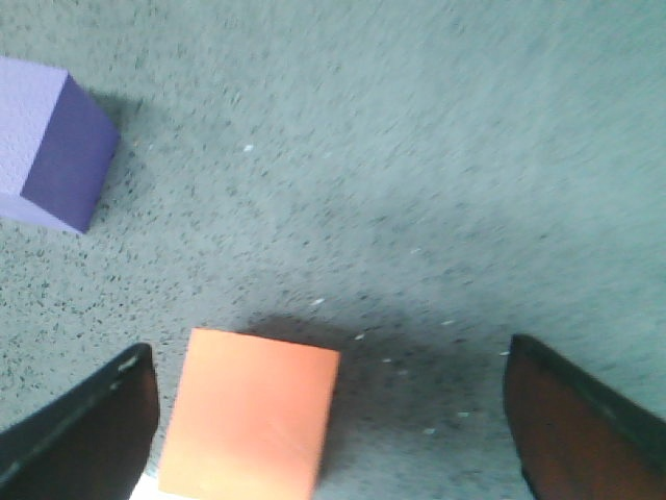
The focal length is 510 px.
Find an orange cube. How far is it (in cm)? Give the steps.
Position in the image: (246, 432)
Endpoints: (174, 407), (324, 435)
Apparent size = sqrt((324 - 174)^2 + (435 - 407)^2) = 153 px
Real size ≈ 5.7 cm
Depth = focal length * real size / apparent size = 510 * 5.7 / 153 = 19.0 cm
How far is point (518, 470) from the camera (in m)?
0.246
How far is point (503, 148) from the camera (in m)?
0.291
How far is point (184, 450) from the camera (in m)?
0.189
